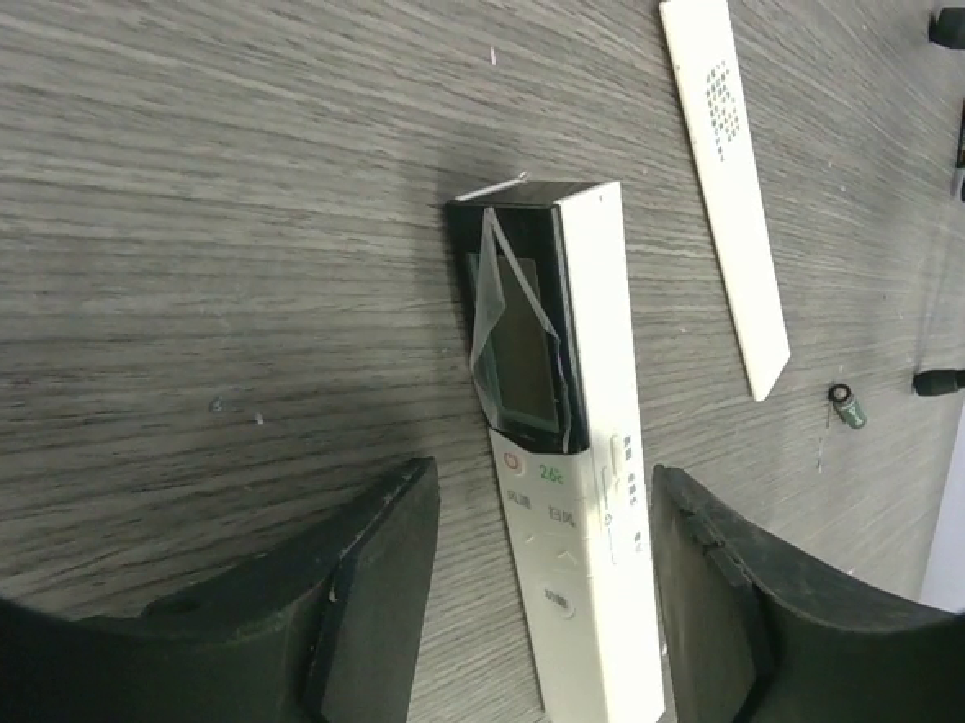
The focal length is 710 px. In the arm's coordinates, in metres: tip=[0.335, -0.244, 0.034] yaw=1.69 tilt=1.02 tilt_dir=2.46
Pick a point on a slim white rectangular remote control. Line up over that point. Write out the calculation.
Slim white rectangular remote control: pixel (540, 229)
Going straight down, the gripper lands at: (469, 460)
Offset right in the picture ≈ -0.007 m (as if seen from straight overhead; perspective puts the point's pixel right of the landing spot)
Offset up in the picture ≈ 0.051 m
Picture right, in the arm's axes = (cos(yaw), sin(yaw)) = (cos(1.69), sin(1.69)) = (-0.119, 0.993)
Picture up, in the arm's axes = (-sin(yaw), cos(yaw)) = (-0.993, -0.119)
Move = offset right * picture right + offset up * picture up = -0.007 * (-0.119, 0.993) + 0.051 * (-0.993, -0.119) = (-0.050, -0.013) m
Goal = tip + move = (0.335, -0.244) + (-0.050, -0.013) = (0.285, -0.257) m
Length of the move = sqrt((-0.050)^2 + (-0.013)^2) = 0.052 m
Lined up to begin with (within 0.02 m)? 0.052 >= 0.02, so no
